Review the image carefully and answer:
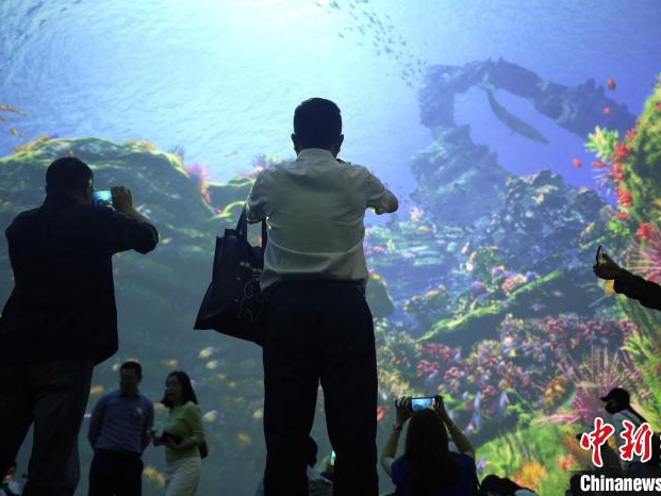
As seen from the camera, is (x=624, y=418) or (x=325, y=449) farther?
(x=325, y=449)

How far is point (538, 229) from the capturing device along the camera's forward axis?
2356 centimetres

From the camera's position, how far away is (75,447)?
6.61 ft

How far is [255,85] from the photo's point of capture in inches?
1961

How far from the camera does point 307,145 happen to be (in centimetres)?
216

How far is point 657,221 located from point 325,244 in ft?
37.5

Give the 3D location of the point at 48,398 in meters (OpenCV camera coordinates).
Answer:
(-1.10, 0.59, 1.95)

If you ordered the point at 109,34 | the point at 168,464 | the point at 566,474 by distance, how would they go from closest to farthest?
the point at 168,464, the point at 566,474, the point at 109,34

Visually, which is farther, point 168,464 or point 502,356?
point 502,356

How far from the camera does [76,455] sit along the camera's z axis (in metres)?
2.09

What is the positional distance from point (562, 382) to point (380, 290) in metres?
7.11

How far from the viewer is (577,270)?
18.7m

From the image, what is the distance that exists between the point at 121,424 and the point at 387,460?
2163 mm

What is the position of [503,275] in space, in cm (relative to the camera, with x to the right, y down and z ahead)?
(725, 113, 2042)

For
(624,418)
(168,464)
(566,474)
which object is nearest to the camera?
(624,418)

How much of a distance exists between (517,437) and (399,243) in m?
27.6

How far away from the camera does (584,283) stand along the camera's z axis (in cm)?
1840

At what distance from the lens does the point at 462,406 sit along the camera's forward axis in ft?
47.4

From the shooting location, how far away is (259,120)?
5141 cm

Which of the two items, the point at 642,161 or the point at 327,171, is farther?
the point at 642,161

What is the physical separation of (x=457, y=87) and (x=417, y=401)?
42212 millimetres

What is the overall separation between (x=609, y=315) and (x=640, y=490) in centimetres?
1675

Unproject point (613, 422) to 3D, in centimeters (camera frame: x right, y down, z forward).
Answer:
(171, 105, 294)
